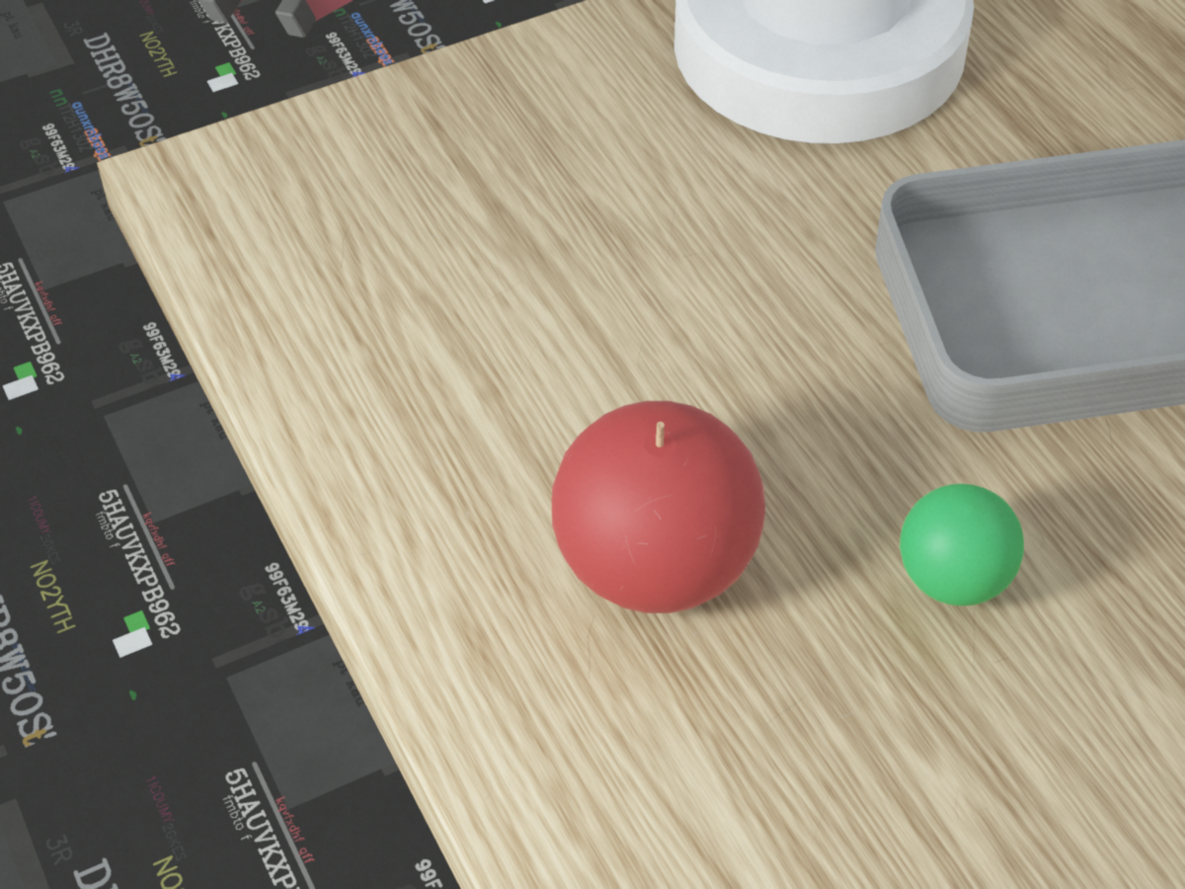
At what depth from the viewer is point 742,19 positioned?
0.858 m

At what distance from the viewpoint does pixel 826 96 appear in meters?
0.833

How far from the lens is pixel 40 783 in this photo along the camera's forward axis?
5.530ft

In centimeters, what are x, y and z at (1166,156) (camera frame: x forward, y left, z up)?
(82.0, -23.7, 11.9)

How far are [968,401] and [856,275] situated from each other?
9.0 cm

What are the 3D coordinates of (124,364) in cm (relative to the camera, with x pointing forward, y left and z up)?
(198.5, 46.7, 7.9)

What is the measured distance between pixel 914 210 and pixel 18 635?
1190mm

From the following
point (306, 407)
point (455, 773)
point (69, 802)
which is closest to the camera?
point (455, 773)

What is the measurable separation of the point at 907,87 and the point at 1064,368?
14.8 cm

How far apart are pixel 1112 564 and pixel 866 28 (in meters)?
0.264

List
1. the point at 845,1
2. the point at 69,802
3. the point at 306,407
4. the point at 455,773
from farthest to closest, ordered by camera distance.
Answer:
the point at 69,802
the point at 845,1
the point at 306,407
the point at 455,773

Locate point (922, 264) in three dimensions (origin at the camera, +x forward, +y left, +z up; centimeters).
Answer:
(80.9, -13.4, 7.3)

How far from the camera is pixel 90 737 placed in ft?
5.623

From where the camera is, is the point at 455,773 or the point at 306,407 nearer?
the point at 455,773

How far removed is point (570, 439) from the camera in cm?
75.6

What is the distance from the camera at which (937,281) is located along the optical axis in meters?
0.803

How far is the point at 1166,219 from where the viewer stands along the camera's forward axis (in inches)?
32.44

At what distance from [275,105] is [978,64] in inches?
12.36

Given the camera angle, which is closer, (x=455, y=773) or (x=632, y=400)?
(x=455, y=773)

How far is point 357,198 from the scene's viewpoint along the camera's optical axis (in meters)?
0.840

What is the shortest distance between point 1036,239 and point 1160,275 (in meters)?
0.052

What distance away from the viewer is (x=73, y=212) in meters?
2.123
